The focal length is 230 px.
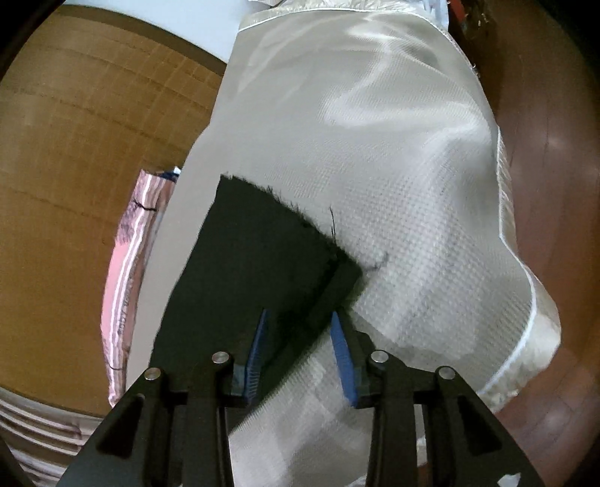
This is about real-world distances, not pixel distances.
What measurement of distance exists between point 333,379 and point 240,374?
0.061 m

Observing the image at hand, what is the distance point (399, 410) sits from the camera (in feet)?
0.174

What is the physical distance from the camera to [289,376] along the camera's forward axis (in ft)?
0.431

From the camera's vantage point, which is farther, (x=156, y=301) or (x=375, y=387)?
(x=156, y=301)

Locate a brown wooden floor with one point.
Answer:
[554, 149]

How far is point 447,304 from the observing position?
0.299 feet

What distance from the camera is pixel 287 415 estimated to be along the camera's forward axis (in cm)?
12.4

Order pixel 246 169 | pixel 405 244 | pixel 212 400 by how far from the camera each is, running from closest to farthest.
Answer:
pixel 212 400 < pixel 405 244 < pixel 246 169

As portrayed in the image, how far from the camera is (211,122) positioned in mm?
502

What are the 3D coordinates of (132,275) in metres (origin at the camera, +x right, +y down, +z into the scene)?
(-0.444, 0.054, 0.504)

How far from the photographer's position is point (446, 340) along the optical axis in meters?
0.086

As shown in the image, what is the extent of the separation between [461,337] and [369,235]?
0.076m

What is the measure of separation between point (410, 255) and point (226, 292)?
14.9cm

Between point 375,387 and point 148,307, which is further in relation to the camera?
point 148,307

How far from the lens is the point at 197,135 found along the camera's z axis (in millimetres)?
593

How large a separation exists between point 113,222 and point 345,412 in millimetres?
783

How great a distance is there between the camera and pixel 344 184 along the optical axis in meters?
0.154

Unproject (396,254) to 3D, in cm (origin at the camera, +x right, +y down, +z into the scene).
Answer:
(5.3, 0.0, 11.6)
